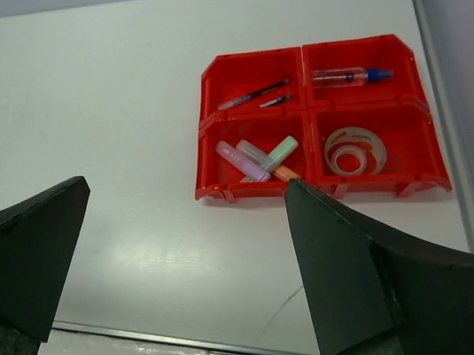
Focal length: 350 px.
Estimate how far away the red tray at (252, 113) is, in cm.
52.1
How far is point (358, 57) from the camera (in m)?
0.574
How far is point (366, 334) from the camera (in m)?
0.078
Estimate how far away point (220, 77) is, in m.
0.635
